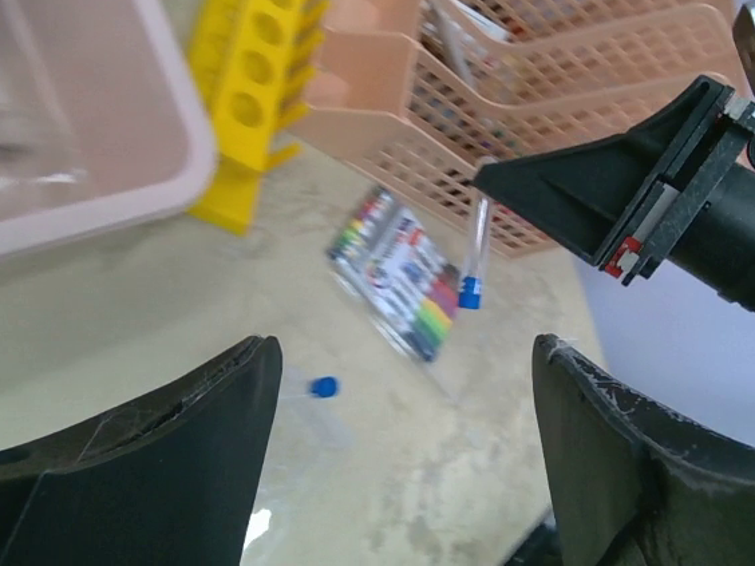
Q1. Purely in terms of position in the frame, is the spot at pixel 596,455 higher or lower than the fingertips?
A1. In the frame, the spot at pixel 596,455 appears lower than the fingertips.

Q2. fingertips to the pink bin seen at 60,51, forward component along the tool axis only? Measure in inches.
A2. About 7.6 in.

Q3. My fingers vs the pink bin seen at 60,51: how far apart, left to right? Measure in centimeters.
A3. Something like 18.5 cm left.

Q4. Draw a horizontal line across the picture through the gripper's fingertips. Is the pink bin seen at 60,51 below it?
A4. No.

